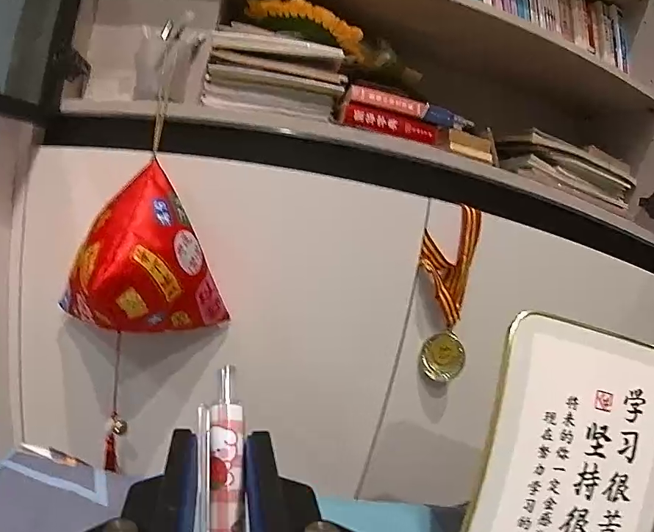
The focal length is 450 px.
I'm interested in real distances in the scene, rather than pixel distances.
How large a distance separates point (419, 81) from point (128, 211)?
595 mm

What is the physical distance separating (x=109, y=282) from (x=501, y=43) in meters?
0.72

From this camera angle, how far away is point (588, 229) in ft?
2.12

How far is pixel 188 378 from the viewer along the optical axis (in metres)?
0.55

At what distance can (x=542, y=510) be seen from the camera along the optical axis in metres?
0.28

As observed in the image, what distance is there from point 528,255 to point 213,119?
463 millimetres

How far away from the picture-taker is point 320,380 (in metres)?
0.58

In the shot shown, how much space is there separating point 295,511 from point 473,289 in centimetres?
55.4

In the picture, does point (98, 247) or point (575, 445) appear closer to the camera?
point (575, 445)

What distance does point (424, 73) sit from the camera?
78.9 cm

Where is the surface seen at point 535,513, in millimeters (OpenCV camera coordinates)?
(173, 178, 284)

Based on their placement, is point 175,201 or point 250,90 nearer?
point 175,201

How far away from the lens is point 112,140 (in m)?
0.53

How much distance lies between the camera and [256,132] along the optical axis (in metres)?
0.55

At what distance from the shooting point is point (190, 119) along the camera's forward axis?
1.747 ft

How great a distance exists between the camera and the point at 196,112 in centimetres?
53.4

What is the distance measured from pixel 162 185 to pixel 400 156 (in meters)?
0.30

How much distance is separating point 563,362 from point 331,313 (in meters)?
0.31

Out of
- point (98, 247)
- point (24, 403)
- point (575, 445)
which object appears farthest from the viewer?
point (24, 403)

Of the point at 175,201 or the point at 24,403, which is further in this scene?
the point at 24,403

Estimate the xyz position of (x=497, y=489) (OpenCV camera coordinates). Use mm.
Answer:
(137, 158, 293)

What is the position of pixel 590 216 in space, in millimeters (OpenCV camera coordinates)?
(432, -93, 641)

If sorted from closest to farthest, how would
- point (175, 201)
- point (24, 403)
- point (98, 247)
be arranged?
point (98, 247) → point (175, 201) → point (24, 403)
